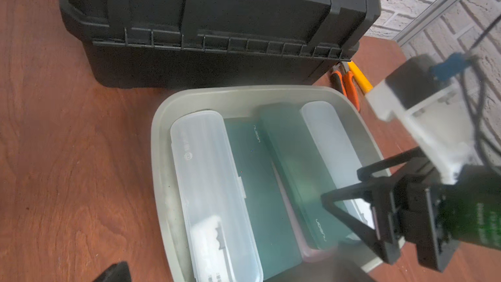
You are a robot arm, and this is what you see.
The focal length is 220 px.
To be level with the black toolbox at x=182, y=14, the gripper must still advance 0.20 metres.
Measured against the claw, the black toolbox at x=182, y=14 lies left.
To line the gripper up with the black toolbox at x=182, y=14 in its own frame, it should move 0.05 metres left and 0.10 metres up.
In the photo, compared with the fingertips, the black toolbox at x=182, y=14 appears higher.
